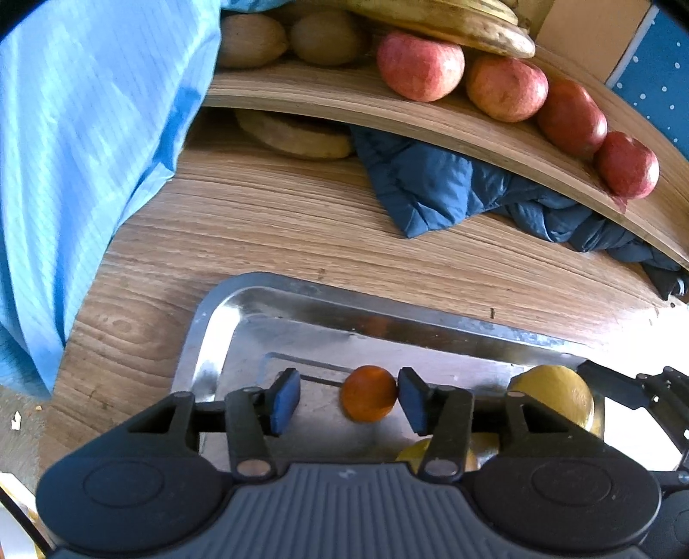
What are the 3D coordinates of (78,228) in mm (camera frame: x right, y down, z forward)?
(-171, -44, 146)

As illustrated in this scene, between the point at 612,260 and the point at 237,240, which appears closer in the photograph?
the point at 237,240

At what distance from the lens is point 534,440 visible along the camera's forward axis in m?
0.063

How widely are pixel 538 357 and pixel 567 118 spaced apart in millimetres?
191

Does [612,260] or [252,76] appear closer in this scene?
[252,76]

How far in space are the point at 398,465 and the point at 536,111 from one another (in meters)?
0.262

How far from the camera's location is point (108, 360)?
0.524 feet

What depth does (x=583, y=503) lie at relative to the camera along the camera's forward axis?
39 mm

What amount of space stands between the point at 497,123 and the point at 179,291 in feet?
0.875

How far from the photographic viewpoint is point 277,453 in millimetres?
157

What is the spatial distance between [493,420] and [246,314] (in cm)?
14.5

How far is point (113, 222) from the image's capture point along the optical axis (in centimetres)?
16.6

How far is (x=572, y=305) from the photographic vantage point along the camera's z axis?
226mm

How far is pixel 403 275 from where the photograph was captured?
0.705 ft

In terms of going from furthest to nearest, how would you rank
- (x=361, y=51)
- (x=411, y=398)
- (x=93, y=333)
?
(x=361, y=51)
(x=93, y=333)
(x=411, y=398)

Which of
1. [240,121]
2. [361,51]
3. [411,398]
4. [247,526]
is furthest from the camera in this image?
[240,121]

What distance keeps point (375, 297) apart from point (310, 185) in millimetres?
111

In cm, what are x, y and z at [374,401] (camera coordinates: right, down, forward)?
(1.4, 5.3, 15.8)

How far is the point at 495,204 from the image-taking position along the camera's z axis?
0.779 feet

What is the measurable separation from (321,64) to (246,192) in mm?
120

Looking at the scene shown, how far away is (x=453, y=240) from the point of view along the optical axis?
0.233 m

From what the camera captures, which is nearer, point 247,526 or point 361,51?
point 247,526

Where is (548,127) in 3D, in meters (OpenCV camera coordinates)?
(0.170, -0.143, 0.199)
